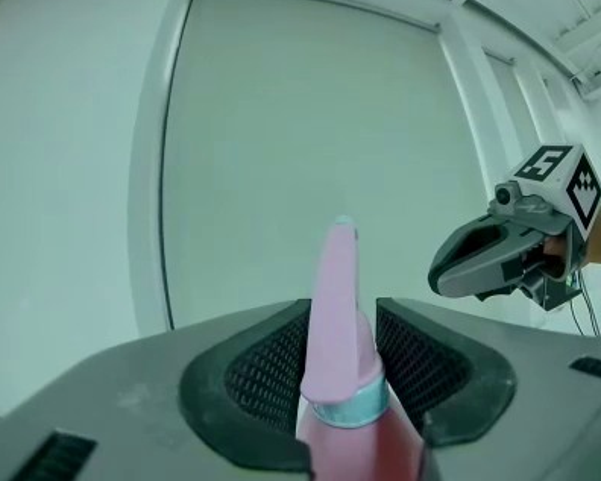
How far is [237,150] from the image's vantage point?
0.785 metres

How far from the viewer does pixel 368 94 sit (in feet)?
2.833

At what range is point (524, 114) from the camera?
1111mm

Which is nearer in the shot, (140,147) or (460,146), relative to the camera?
(140,147)

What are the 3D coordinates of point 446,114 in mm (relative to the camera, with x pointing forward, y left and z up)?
(943, -782, 656)

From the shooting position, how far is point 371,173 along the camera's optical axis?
867mm

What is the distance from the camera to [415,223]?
90.1cm

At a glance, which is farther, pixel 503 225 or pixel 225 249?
pixel 225 249

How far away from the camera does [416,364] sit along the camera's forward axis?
0.279 feet

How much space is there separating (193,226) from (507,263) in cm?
82.3

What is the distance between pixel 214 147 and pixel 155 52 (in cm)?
39.9

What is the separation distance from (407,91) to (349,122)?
410 millimetres

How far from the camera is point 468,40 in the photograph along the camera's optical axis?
2.717 ft

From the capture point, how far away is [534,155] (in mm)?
154

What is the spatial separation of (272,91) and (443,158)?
869 millimetres

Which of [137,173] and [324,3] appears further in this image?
[324,3]

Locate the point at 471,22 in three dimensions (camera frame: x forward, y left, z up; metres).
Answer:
(0.842, -1.154, 1.471)
